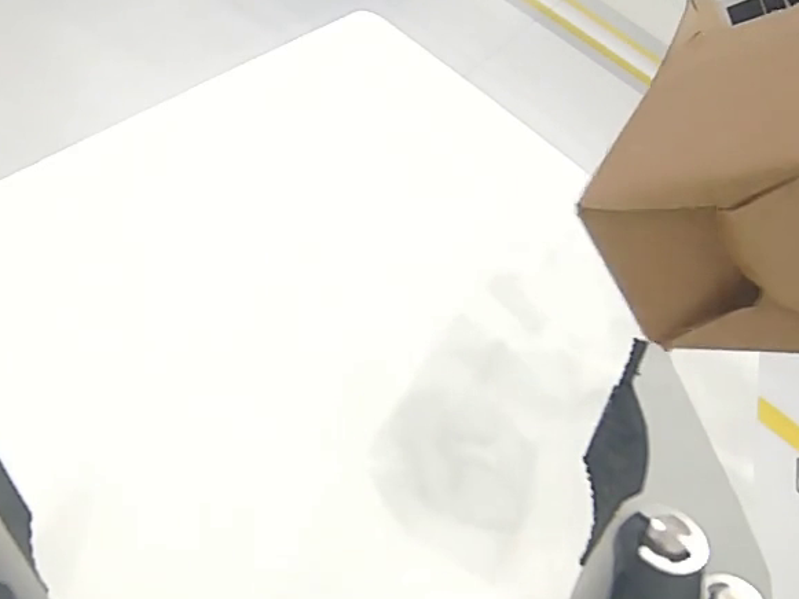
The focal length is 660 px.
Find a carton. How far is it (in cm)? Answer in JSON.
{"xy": [768, 202], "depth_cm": 19.3}
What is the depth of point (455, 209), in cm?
62.1
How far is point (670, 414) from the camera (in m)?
0.102
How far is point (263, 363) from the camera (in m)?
0.429
